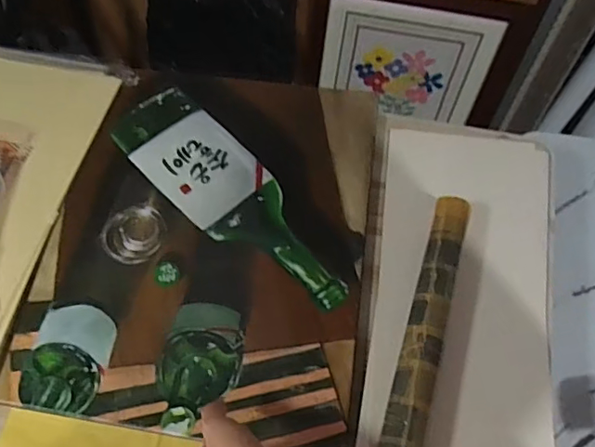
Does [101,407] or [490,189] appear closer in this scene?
[101,407]

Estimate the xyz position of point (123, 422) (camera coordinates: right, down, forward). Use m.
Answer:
(-0.196, 0.223, 0.574)

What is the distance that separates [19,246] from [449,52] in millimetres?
1045

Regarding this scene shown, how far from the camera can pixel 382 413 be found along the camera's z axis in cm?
57.1

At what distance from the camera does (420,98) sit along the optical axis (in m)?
1.387

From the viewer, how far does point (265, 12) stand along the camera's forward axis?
134.0cm

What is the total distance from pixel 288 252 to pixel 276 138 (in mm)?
177

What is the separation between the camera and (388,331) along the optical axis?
62.4 cm

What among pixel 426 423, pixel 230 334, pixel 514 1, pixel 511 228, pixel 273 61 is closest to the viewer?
pixel 426 423

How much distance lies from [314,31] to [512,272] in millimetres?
854

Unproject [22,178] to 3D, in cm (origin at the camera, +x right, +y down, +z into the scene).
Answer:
(-37.7, -6.1, 70.3)

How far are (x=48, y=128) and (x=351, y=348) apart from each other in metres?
0.521

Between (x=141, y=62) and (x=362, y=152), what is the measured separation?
1.158 metres

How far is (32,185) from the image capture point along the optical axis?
699 millimetres

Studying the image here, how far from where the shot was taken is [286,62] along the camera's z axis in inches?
54.87

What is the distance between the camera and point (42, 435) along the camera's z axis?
56.3 centimetres

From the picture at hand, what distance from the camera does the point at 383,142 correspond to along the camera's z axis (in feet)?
2.509

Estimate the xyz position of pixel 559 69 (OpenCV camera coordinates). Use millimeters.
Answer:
(616, -363, 1333)

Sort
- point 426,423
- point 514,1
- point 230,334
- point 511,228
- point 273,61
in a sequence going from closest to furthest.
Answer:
point 426,423 < point 230,334 < point 511,228 < point 514,1 < point 273,61

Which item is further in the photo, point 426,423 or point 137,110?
point 137,110

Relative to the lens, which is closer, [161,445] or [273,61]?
[161,445]

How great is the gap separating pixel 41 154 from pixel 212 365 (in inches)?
15.35

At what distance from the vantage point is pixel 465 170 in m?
0.736
